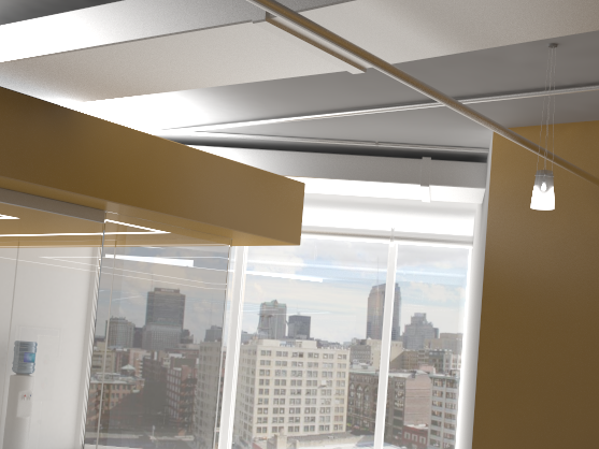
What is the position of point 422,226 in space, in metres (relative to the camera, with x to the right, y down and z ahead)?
(2.15, 0.03, 16.67)

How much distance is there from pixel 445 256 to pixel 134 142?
9768 mm

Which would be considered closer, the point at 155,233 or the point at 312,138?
the point at 155,233

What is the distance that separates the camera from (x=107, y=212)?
9177mm

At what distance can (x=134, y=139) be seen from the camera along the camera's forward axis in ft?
28.9

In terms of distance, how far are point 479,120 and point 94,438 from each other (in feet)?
15.8

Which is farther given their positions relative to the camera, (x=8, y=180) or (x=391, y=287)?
(x=391, y=287)

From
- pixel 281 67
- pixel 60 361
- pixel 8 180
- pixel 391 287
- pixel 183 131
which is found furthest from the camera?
pixel 391 287

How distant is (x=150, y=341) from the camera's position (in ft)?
31.3

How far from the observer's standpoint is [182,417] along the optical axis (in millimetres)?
9838

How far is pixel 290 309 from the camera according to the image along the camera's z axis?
702 inches

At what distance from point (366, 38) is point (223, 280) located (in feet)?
16.3

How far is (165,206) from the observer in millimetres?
9078

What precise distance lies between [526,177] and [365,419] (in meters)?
9.04

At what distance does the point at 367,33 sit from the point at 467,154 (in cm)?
526

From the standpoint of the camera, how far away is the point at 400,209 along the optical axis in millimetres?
15155

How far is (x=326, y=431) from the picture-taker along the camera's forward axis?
57.1 ft

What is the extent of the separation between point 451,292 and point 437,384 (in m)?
1.71

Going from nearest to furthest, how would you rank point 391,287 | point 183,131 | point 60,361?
point 60,361 < point 183,131 < point 391,287

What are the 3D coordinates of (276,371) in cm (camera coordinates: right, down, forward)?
(-42, 273, 1769)

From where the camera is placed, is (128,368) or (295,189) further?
(295,189)

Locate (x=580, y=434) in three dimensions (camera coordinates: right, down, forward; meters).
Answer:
(2.59, 1.94, 8.52)

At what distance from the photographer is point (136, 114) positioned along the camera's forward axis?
34.4ft
